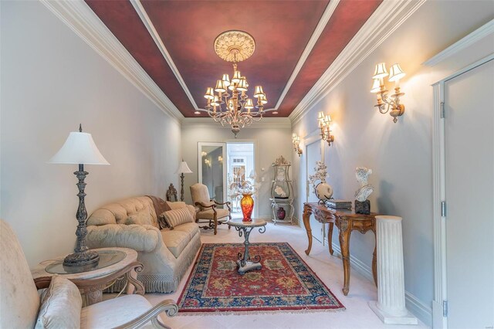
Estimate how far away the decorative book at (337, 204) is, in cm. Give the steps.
Edge pixels: (325, 203), (352, 205)
Physical size ≈ 34.4 cm
Size in the image = √((352 - 325)² + (205 - 203)²) = 27 px
Focal length ≈ 230 px
Distance from the camera = focal length × physical size / size in the image = 230 × 34.4 / 27 = 293.0 cm
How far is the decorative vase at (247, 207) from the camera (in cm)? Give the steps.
Edge pixels: (247, 192), (247, 221)
Physical size ≈ 40.0 cm
Size in the image = 221 - 192 = 29 px
Distance from the camera = focal length × physical size / size in the image = 230 × 40.0 / 29 = 317.2 cm
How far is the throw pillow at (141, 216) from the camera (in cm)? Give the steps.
Edge pixels: (125, 221), (153, 222)
Physical size ≈ 36.7 cm
Size in the image = √((153 - 125)² + (222 - 221)²) = 28 px
Distance from the camera = focal length × physical size / size in the image = 230 × 36.7 / 28 = 301.5 cm
